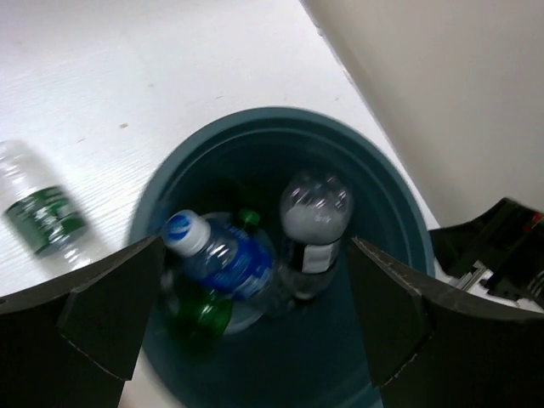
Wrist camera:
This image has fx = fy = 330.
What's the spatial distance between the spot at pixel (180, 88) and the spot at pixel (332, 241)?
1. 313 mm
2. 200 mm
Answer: 1. 313 mm
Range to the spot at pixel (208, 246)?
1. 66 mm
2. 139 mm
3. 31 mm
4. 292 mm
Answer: 4. 292 mm
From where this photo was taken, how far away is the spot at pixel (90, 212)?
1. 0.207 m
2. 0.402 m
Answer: 2. 0.402 m
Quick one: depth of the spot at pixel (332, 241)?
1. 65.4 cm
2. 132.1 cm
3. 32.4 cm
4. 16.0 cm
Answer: 3. 32.4 cm
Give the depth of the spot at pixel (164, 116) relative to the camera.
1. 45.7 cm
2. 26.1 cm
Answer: 1. 45.7 cm
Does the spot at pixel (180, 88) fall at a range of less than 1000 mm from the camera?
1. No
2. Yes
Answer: 2. Yes
